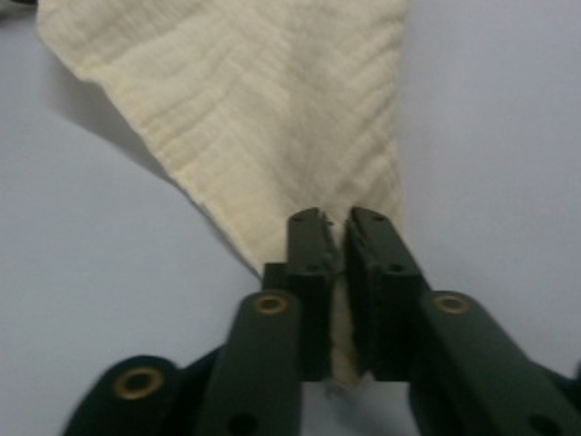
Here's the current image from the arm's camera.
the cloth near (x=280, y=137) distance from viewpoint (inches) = 5.3
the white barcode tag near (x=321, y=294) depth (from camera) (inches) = White barcode tag not found.
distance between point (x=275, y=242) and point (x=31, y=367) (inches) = 3.1
